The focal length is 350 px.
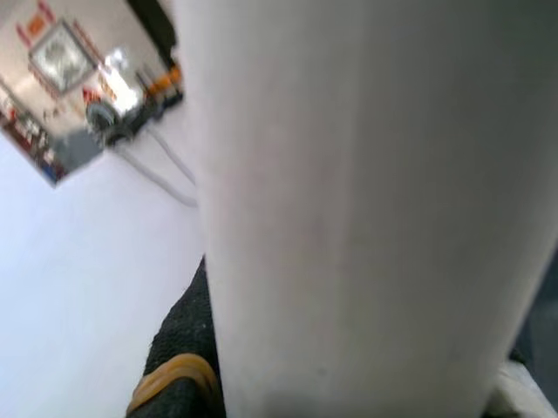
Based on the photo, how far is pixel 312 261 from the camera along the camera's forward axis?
0.046m

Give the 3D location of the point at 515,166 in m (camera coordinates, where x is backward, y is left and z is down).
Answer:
(-0.040, -0.027, -0.004)

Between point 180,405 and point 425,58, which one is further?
point 180,405

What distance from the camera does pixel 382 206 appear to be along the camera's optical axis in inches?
1.65

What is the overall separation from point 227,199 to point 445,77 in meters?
0.029

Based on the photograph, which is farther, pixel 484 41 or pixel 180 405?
pixel 180 405

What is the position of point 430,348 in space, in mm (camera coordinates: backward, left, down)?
(-49, -21, 20)

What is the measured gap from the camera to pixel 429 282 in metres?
0.045

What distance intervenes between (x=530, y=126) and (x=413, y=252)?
0.063 feet

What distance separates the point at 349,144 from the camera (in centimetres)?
4.0

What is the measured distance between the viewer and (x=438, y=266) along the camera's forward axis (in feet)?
0.146

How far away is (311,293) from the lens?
0.048 metres

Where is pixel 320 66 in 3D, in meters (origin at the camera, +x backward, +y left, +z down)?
(-0.038, -0.004, -0.015)

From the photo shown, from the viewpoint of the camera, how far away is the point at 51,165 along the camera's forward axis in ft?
3.171

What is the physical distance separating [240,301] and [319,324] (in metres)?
0.012

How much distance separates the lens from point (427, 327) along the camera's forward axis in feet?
0.157

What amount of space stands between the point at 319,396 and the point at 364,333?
1.4 centimetres

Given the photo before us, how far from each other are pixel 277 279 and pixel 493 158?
30 millimetres

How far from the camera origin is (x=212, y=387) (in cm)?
6.3
